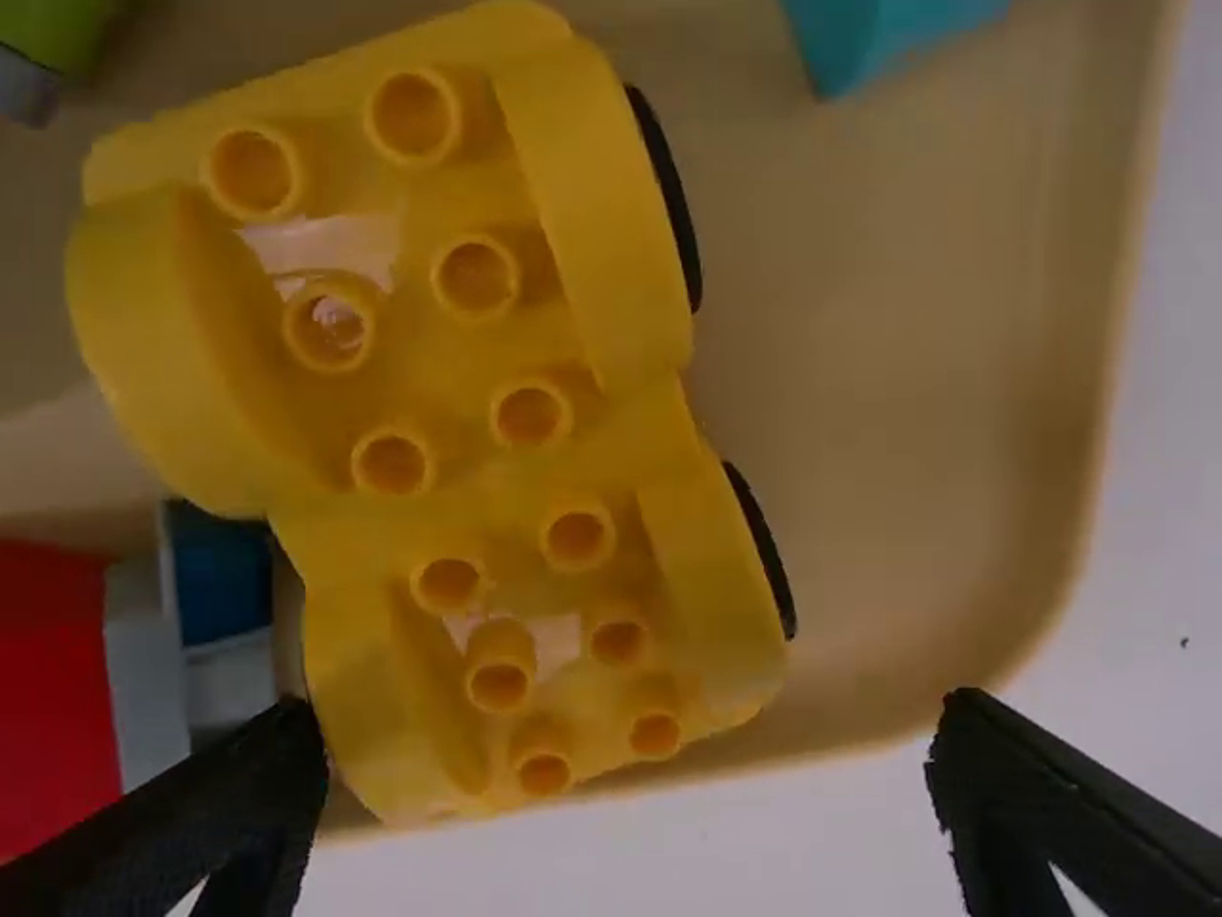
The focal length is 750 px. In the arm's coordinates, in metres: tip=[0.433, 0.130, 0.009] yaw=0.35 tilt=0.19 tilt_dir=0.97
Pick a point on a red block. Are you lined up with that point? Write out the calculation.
Red block: at (52, 690)
Spot straight below the gripper: (630, 733)
Gap right in the image: about -0.072 m
Gap up in the image: about 0.006 m
Image right, in the arm's axes = (cos(yaw), sin(yaw)) = (cos(0.35), sin(0.35)) = (0.939, 0.343)
Image up, in the arm's axes = (-sin(yaw), cos(yaw)) = (-0.343, 0.939)
Move = gap right * image right + gap up * image up = -0.072 * (0.939, 0.343) + 0.006 * (-0.343, 0.939) = (-0.070, -0.019) m
New position = tip + move = (0.433, 0.130) + (-0.070, -0.019) = (0.363, 0.111) m
Length of the move = sqrt((-0.070)^2 + (-0.019)^2) = 0.073 m
Lined up (within 0.02 m)? 0.073 >= 0.02, so no
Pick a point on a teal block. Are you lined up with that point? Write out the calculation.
Teal block: at (879, 33)
Spot straight below the gripper: (630, 733)
Gap right in the image: about 0.029 m
Gap up in the image: about 0.081 m
Image right, in the arm's axes = (cos(yaw), sin(yaw)) = (cos(0.35), sin(0.35)) = (0.939, 0.343)
Image up, in the arm's axes = (-sin(yaw), cos(yaw)) = (-0.343, 0.939)
Move = gap right * image right + gap up * image up = 0.029 * (0.939, 0.343) + 0.081 * (-0.343, 0.939) = (-0.001, 0.086) m
New position = tip + move = (0.433, 0.130) + (-0.001, 0.086) = (0.432, 0.216) m
Length of the move = sqrt((-0.001)^2 + 0.086^2) = 0.086 m
Lined up (within 0.02 m)? 0.086 >= 0.02, so no
